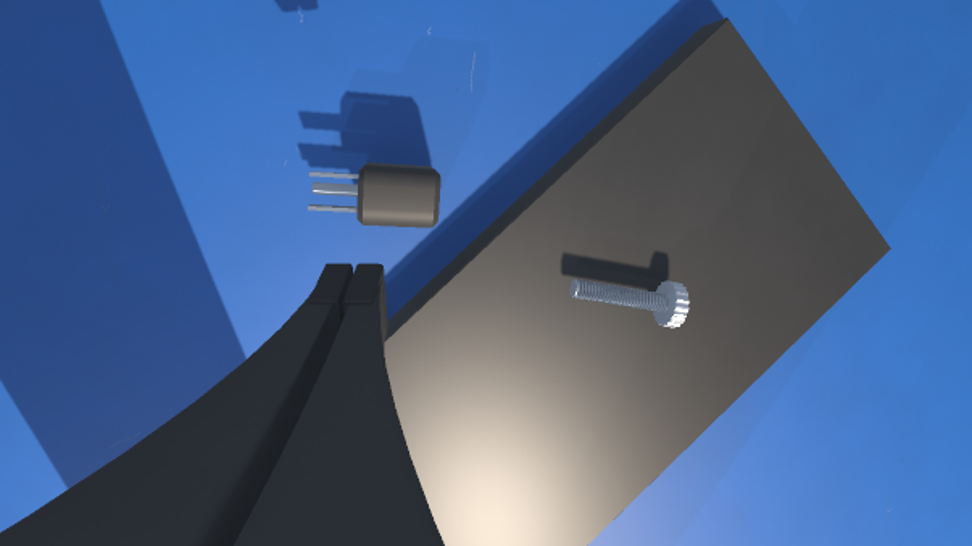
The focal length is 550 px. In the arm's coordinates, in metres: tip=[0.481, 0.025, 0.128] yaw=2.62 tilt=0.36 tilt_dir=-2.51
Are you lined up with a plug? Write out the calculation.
Plug: at (387, 195)
Going straight down, the gripper lands at: (371, 228)
Gap right in the image ≈ 0.007 m
Gap up in the image ≈ 0.018 m
Image right, in the arm's axes = (cos(yaw), sin(yaw)) = (cos(2.62), sin(2.62)) = (-0.867, 0.498)
Image up, in the arm's axes = (-sin(yaw), cos(yaw)) = (-0.498, -0.867)
Move = gap right · image right + gap up · image up = 0.007 · (-0.867, 0.498) + 0.018 · (-0.498, -0.867) = (-0.015, -0.012) m
New position = tip + move = (0.481, 0.025) + (-0.015, -0.012) = (0.466, 0.013) m
Length of the move = √((-0.015)² + (-0.012)²) = 0.019 m
Lined up (within 0.02 m)? 0.019 < 0.02, so yes
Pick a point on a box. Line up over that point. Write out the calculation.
Box: at (608, 384)
Going straight down, the gripper lands at: (371, 228)
Gap right in the image ≈ 0.103 m
Gap up in the image ≈ -0.067 m
Image right, in the arm's axes = (cos(yaw), sin(yaw)) = (cos(2.62), sin(2.62)) = (-0.867, 0.498)
Image up, in the arm's axes = (-sin(yaw), cos(yaw)) = (-0.498, -0.867)
Move = gap right · image right + gap up · image up = 0.103 · (-0.867, 0.498) + (-0.067) · (-0.498, -0.867) = (-0.056, 0.109) m
New position = tip + move = (0.481, 0.025) + (-0.056, 0.109) = (0.425, 0.134) m
Length of the move = √((-0.056)² + 0.109²) = 0.123 m
Lined up before moving (within 0.02 m)? 0.123 ≥ 0.02, so no
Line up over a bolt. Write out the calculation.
Bolt: at (661, 303)
Going straight down, the gripper lands at: (371, 228)
Gap right in the image ≈ 0.119 m
Gap up in the image ≈ -0.026 m
Image right, in the arm's axes = (cos(yaw), sin(yaw)) = (cos(2.62), sin(2.62)) = (-0.867, 0.498)
Image up, in the arm's axes = (-sin(yaw), cos(yaw)) = (-0.498, -0.867)
Move = gap right · image right + gap up · image up = 0.119 · (-0.867, 0.498) + (-0.026) · (-0.498, -0.867) = (-0.090, 0.082) m
New position = tip + move = (0.481, 0.025) + (-0.090, 0.082) = (0.391, 0.107) m
Length of the move = √((-0.090)² + 0.082²) = 0.122 m
Lined up before moving (within 0.02 m)? 0.122 ≥ 0.02, so no
